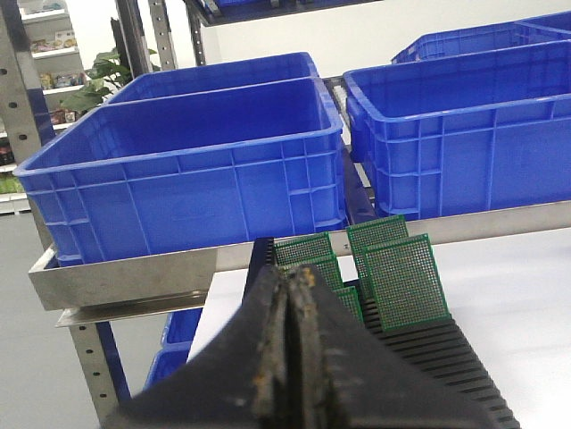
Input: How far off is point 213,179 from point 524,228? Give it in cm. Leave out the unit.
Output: 41.8
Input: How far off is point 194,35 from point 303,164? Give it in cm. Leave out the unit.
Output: 175.9
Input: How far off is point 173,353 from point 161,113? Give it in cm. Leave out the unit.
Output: 51.2
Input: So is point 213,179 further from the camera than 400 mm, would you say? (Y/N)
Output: Y
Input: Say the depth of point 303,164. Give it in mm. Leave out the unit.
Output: 552
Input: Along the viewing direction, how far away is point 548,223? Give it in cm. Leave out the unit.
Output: 59.0
